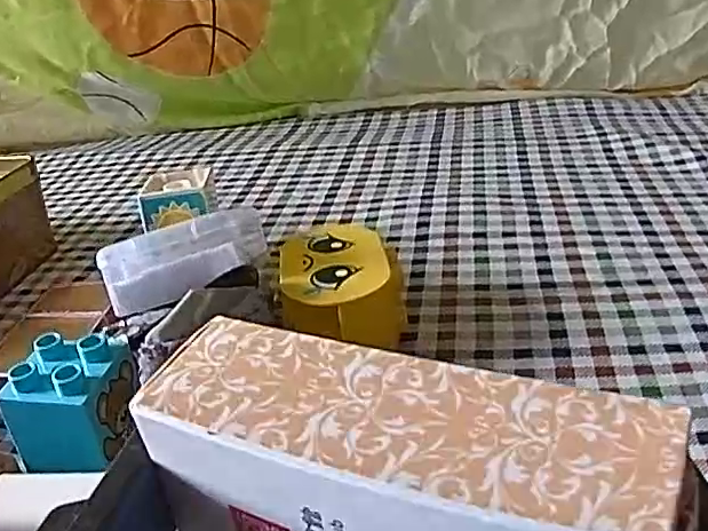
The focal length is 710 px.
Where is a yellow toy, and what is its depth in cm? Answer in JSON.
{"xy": [337, 274], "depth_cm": 23.7}
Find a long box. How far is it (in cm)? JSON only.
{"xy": [503, 528], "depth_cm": 7.7}
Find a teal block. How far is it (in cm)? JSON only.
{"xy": [64, 398], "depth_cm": 16.7}
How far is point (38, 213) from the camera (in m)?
0.339
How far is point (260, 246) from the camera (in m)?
0.245
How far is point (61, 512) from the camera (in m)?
0.087
